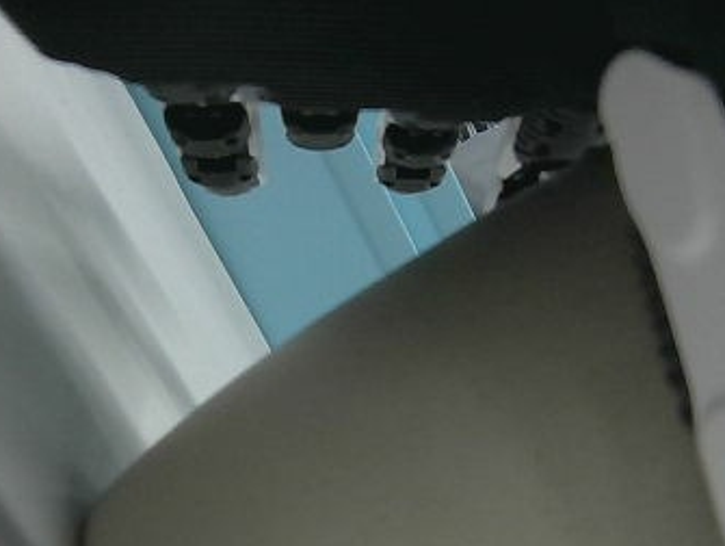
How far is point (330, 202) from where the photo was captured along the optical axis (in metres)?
0.49

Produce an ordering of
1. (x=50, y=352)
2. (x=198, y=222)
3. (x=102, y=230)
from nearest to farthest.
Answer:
(x=50, y=352) < (x=102, y=230) < (x=198, y=222)

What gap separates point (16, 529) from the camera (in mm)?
126

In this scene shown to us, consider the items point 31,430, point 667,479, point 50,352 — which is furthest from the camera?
point 50,352

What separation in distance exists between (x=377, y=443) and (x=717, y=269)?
4.7 centimetres

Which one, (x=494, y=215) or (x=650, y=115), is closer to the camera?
(x=650, y=115)

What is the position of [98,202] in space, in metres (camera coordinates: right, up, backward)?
(-0.074, 0.020, -0.280)

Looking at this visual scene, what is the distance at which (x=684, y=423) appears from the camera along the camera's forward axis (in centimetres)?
10.4

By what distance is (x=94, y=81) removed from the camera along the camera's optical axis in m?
0.38

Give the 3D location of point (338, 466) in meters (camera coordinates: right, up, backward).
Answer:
(-0.003, -0.022, -0.114)

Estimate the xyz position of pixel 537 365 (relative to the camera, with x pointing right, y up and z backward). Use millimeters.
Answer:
(19, -10, -107)

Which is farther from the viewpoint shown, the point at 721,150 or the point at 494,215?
the point at 494,215

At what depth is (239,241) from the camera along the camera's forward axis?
48.6 centimetres

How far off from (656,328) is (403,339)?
2.8cm

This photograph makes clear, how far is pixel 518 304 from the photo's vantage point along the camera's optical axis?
110 mm

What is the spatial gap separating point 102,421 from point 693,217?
0.13 metres

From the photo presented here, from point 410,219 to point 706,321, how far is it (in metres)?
0.42

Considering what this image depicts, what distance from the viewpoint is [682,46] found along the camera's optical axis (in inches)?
2.85

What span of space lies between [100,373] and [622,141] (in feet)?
0.46

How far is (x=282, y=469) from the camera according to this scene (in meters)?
0.12

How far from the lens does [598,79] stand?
0.286 ft

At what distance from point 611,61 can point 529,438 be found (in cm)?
4.3

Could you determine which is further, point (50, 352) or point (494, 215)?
point (50, 352)
